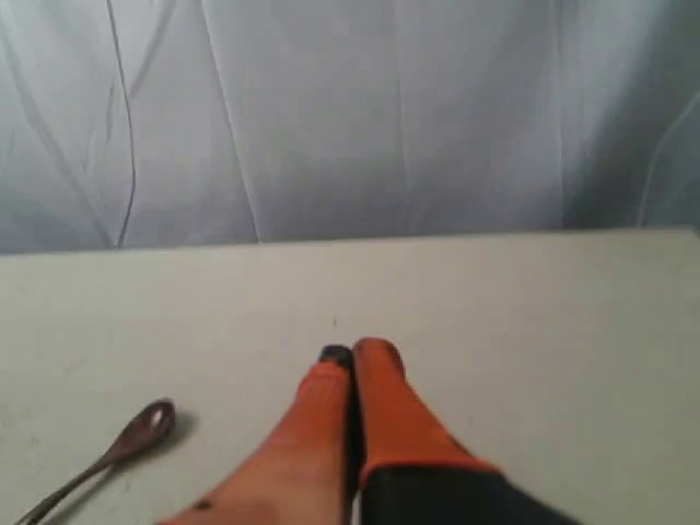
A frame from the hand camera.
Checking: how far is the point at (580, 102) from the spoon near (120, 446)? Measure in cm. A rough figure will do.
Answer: 66
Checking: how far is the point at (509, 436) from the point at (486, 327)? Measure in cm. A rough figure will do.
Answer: 13
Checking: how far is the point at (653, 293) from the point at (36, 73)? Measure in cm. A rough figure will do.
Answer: 83
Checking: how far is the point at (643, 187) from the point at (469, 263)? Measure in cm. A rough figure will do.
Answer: 31
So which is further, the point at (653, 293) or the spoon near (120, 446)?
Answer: point at (653, 293)
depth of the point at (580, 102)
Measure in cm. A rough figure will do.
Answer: 71
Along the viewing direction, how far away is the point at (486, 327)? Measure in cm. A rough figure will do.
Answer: 54
